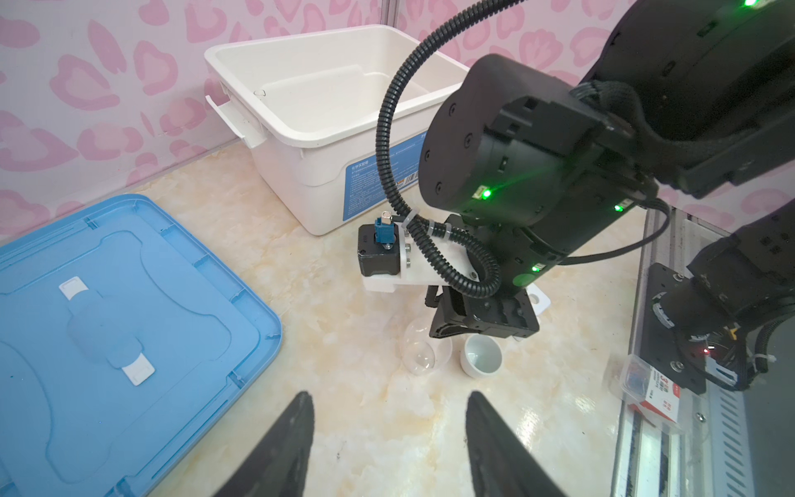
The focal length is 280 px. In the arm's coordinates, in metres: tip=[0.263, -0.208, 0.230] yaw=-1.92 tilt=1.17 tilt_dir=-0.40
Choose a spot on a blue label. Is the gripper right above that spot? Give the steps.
Blue label: pixel (365, 195)
Spot straight below the gripper: (355, 466)
Gap right in the image ≈ -0.005 m (measured parallel to the ground, though from here the point appears right of the landing spot)
Gap up in the image ≈ 0.298 m
Image right, in the arm's axes = (cos(yaw), sin(yaw)) = (cos(-1.92), sin(-1.92)) = (-0.342, -0.940)
Image up, in the arm's axes = (-sin(yaw), cos(yaw)) = (0.940, -0.342)
Move = gap right × image right + gap up × image up = -0.005 × (-0.342, -0.940) + 0.298 × (0.940, -0.342) = (0.282, -0.097) m
Goal = tip + move = (0.263, -0.208) + (0.282, -0.097) = (0.545, -0.305) m
Length of the move = √(0.282² + (-0.097)²) = 0.298 m
Lined up (within 0.02 m)? 0.298 ≥ 0.02, so no
